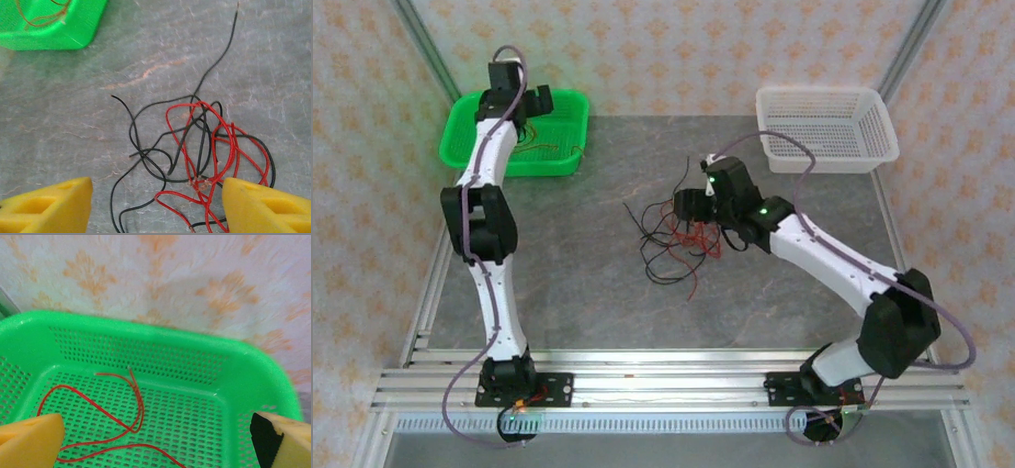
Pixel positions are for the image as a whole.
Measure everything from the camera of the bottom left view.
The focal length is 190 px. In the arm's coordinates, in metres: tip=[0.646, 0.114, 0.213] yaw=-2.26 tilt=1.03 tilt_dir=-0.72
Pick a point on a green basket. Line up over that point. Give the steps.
Green basket: at (146, 334)
Going straight down, the gripper lands at: (149, 455)
Gap right in the image ≈ -0.007 m
Gap up in the image ≈ 0.126 m
Image right, in the arm's axes = (cos(yaw), sin(yaw)) = (cos(-2.26), sin(-2.26)) = (-0.636, -0.772)
Image up, in the arm's axes = (-sin(yaw), cos(yaw)) = (0.772, -0.636)
Move = gap right × image right + gap up × image up = -0.007 × (-0.636, -0.772) + 0.126 × (0.772, -0.636) = (0.102, -0.075) m
Goal = tip + move = (0.646, 0.114) + (0.102, -0.075) = (0.748, 0.039) m
Distance to move = √(0.102² + (-0.075)²) = 0.127 m
Lined up already (within 0.02 m)? 0.127 ≥ 0.02, so no
